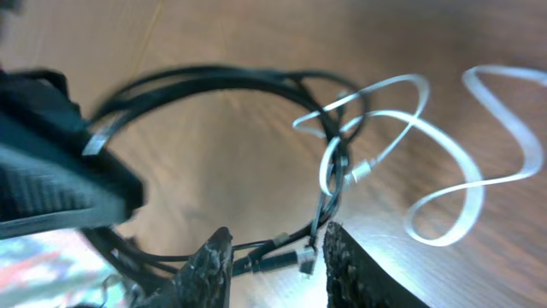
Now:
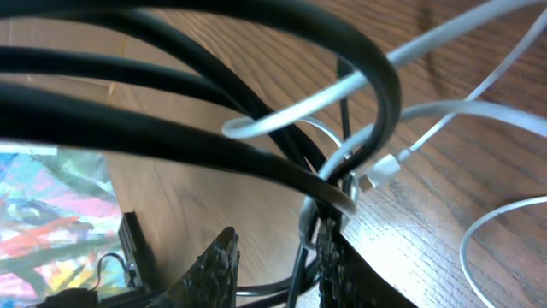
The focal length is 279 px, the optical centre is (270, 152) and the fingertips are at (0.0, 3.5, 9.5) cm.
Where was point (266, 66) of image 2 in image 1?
[269, 107]
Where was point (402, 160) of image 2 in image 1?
[373, 167]
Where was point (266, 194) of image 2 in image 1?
[271, 206]
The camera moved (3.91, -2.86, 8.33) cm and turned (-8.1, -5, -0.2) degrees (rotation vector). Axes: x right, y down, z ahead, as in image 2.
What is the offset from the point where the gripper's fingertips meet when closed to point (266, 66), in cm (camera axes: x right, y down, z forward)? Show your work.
Match in image 1: (269, 107)
Lens distortion: small
With the camera's turn undone = (269, 107) rotated by (8.1, 5, 0.2) degrees = (294, 65)
Shift in x = 294 − 266 = 28 px
Pixels from centre = 294 − 270 = 24 px
Depth = (focal length × move right − pixels from centre × move ahead) / shift = (279 × 3.91 − 24 × 8.33) / 28 = (1090.89 − 199.92) / 28 = 890.97 / 28 = 31.8 cm
Right of the camera = (x − centre x) × depth / focal length = (266 − 270) × 31.8 / 279 = -0.5 cm
Down from the camera = (y − centre y) × depth / focal length = (66 − 152) × 31.8 / 279 = -9.8 cm
From the fingertips = (right, down, depth) − fingertips = (-0.5, -9.8, 31.8) − (0.0, 3.5, 9.5) = (-0.5, -13.3, 22.3) cm
Between the fingers? no
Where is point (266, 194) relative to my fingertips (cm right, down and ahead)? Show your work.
Match in image 1: (271, 206)
Lens distortion: small
With the camera's turn undone = (271, 206) rotated by (8.1, 5, 0.2) degrees = (295, 166)
Shift in x = 295 − 266 = 29 px
Pixels from centre = 295 − 270 = 25 px
Depth = (focal length × move right − pixels from centre × move ahead) / shift = (279 × 3.91 − 25 × 8.33) / 29 = (1090.89 − 208.25) / 29 = 882.64 / 29 = 30.4 cm
Right of the camera = (x − centre x) × depth / focal length = (266 − 270) × 30.4 / 279 = -0.4 cm
Down from the camera = (y − centre y) × depth / focal length = (194 − 152) × 30.4 / 279 = 4.6 cm
From the fingertips = (right, down, depth) − fingertips = (-0.4, 4.6, 30.4) − (0.0, 3.5, 9.5) = (-0.4, 1.1, 20.9) cm
Between the fingers? no
